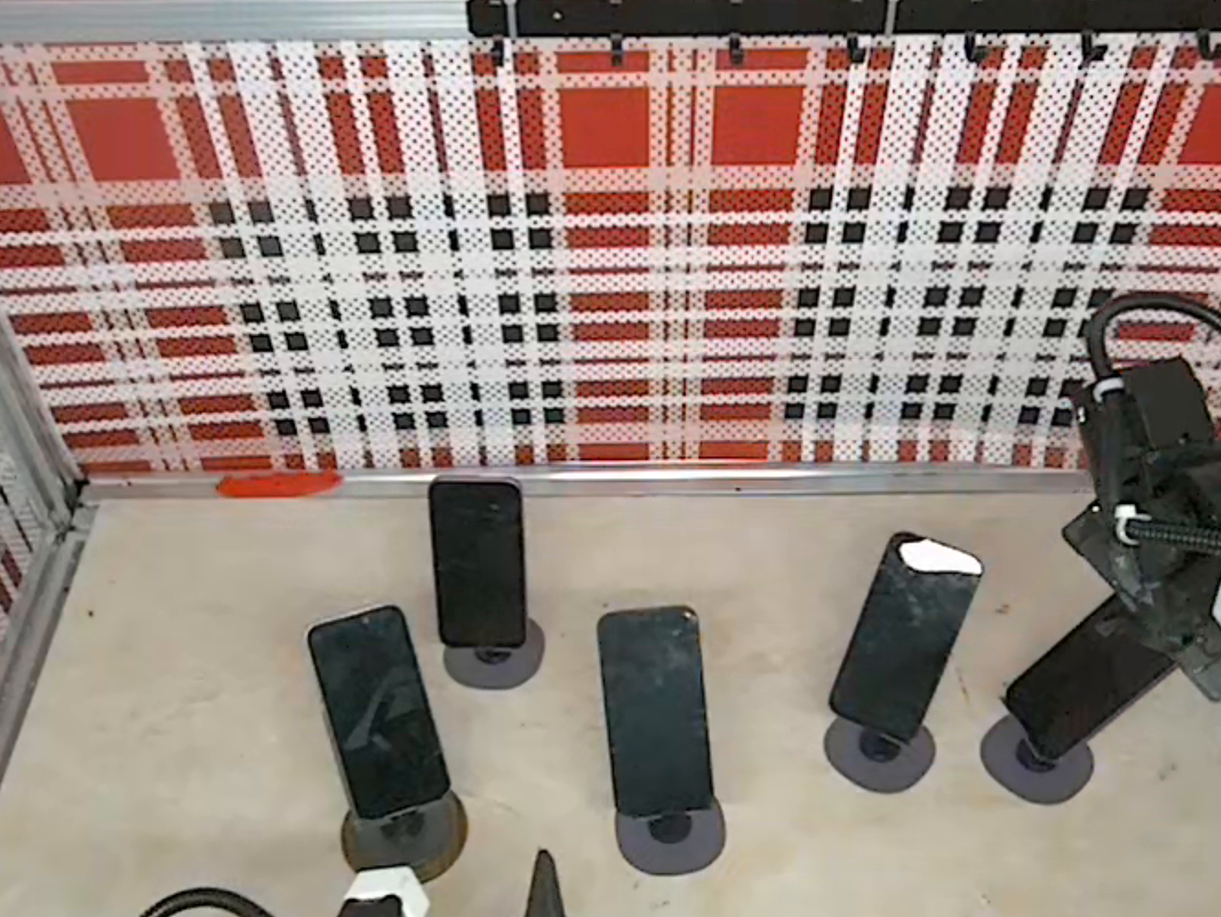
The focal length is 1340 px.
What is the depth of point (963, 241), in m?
1.100
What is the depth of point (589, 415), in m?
1.250
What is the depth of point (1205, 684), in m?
0.796
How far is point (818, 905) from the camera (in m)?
0.973
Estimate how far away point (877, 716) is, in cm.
98.6
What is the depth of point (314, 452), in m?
1.267
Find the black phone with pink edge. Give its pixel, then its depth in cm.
(912, 618), 97.0 cm
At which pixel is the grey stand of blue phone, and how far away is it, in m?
(1018, 767), 1.034 m
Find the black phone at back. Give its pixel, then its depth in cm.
(479, 529), 101.1 cm
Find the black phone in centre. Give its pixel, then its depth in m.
(657, 723), 0.938 m
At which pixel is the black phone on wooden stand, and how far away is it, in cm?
(373, 675), 91.8 cm
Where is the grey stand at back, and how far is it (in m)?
(490, 664), 1.105 m
